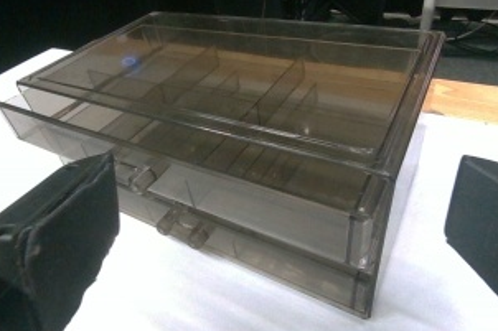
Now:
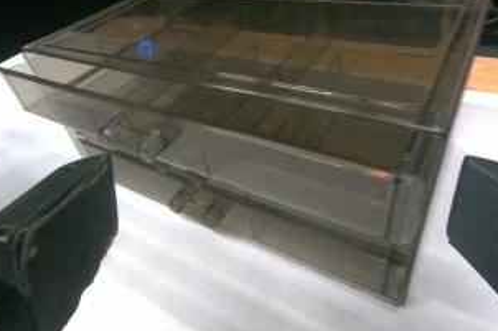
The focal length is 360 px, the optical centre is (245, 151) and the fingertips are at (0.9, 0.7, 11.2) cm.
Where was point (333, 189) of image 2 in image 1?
[301, 223]
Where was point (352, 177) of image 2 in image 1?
[315, 212]
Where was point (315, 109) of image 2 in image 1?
[283, 151]
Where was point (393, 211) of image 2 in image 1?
[351, 242]
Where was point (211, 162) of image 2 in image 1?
[195, 193]
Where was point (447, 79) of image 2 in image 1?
[399, 126]
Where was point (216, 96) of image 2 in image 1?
[197, 134]
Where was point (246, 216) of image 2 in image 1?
[228, 238]
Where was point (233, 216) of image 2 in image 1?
[216, 238]
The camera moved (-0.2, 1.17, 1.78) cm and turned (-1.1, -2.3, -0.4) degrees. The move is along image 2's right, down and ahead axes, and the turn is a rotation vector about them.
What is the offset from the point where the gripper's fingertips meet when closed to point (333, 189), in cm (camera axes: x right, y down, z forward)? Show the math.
Match in image 1: (301, 223)
Lens distortion: small
Corrected for the turn = (301, 223) rotated by (1.1, 2.3, 0.4) degrees = (315, 217)
Parallax in y = 217 - 189 = 28 px
Pixels from centre = 217 - 151 = 66 px
Depth = (focal length * move down - pixels from centre * move ahead) / parallax = (360 * 1.17 - 66 * 1.78) / 28 = (421.2 - 117.48) / 28 = 303.72 / 28 = 10.8 cm
Right of the camera = (x - centre x) * depth / focal length = (333 - 245) * 10.8 / 360 = 2.6 cm
Down from the camera = (y - centre y) * depth / focal length = (189 - 151) * 10.8 / 360 = 1.1 cm
From the fingertips = (right, down, depth) - fingertips = (2.6, 1.1, 10.8) - (0.9, 0.7, 11.2) = (1.7, 0.4, -0.4) cm
Between the fingers? yes
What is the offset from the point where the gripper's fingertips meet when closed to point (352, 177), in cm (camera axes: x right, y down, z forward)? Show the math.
Match in image 1: (315, 212)
Lens distortion: small
Corrected for the turn = (315, 212) rotated by (1.1, 2.3, 0.4) degrees = (329, 206)
Parallax in y = 206 - 177 = 29 px
Pixels from centre = 206 - 151 = 55 px
Depth = (focal length * move down - pixels from centre * move ahead) / parallax = (360 * 1.17 - 55 * 1.78) / 29 = (421.2 - 97.9) / 29 = 323.3 / 29 = 11.1 cm
Right of the camera = (x - centre x) * depth / focal length = (352 - 245) * 11.1 / 360 = 3.3 cm
Down from the camera = (y - centre y) * depth / focal length = (177 - 151) * 11.1 / 360 = 0.8 cm
From the fingertips = (right, down, depth) - fingertips = (3.3, 0.8, 11.1) - (0.9, 0.7, 11.2) = (2.4, 0.1, -0.1) cm
Between the fingers? maybe
